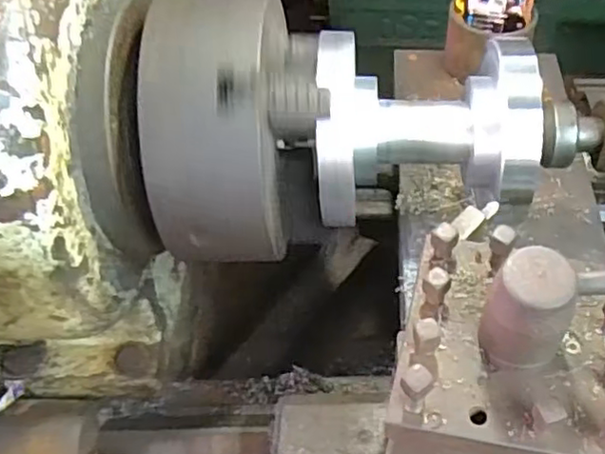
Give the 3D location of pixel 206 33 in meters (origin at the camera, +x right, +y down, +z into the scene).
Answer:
(-0.063, -0.137, 0.497)

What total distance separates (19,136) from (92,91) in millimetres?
77

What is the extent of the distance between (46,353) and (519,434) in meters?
0.52

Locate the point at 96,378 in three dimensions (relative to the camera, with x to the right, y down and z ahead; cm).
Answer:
(-19.5, 15.0, 68.9)

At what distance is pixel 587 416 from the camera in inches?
13.85

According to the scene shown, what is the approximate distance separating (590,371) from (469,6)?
565mm

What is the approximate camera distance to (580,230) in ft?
2.18

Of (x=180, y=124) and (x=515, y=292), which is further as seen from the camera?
(x=180, y=124)

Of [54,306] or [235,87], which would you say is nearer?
[235,87]

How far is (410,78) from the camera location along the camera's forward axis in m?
0.83

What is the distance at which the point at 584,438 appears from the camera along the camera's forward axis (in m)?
0.34

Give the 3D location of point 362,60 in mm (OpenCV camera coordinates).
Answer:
(197, -509, 2037)

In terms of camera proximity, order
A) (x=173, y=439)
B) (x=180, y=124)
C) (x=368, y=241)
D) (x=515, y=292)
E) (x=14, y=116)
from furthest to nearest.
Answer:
(x=368, y=241) → (x=173, y=439) → (x=180, y=124) → (x=14, y=116) → (x=515, y=292)

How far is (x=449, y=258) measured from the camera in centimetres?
42.5

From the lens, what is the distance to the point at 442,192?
27.80 inches

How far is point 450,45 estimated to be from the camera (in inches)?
32.28

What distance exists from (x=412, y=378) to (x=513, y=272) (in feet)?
0.26

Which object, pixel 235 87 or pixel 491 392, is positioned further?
pixel 235 87

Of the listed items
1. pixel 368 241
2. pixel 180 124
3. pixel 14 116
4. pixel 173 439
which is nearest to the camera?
pixel 14 116

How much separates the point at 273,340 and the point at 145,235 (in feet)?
1.01

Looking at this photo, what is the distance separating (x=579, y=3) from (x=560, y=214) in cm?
143.1

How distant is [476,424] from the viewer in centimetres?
36.1

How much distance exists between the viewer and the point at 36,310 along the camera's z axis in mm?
534
